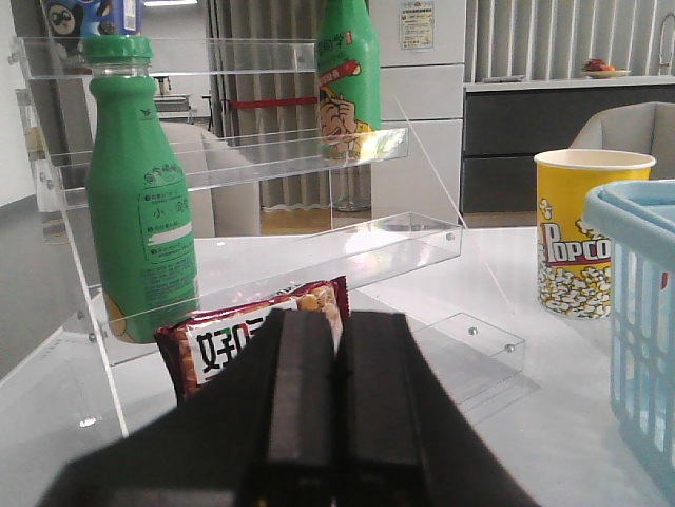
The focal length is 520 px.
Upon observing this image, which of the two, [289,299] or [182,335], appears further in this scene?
[289,299]

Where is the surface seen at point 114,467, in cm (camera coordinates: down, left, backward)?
(2.8, 2.7, -6.2)

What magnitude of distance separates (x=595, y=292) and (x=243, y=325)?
41.7 cm

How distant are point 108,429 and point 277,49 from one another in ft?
1.281

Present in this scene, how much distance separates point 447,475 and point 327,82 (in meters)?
0.479

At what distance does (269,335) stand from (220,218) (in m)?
1.562

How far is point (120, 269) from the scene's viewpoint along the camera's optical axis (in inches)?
13.82

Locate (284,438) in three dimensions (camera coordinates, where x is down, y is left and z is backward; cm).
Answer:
(3.0, 0.8, -7.5)

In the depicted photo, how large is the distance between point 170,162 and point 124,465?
0.312 m

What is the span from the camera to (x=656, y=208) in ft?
1.324

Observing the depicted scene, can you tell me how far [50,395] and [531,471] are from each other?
1.391ft

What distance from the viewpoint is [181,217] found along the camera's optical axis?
0.361 m

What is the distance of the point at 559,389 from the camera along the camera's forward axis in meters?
0.467

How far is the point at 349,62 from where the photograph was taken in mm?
498

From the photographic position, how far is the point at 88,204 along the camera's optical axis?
35.4cm

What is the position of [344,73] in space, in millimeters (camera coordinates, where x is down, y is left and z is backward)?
(-151, -6, -502)

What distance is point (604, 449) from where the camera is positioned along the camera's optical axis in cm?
39.1

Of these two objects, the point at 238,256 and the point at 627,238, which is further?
the point at 238,256

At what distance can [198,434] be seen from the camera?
71 millimetres

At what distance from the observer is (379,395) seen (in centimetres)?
8.3

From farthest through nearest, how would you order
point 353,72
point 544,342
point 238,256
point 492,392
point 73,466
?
point 238,256
point 544,342
point 353,72
point 492,392
point 73,466

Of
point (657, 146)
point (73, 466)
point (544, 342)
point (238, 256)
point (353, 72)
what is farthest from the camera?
point (657, 146)

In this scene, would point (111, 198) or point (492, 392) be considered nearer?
point (111, 198)
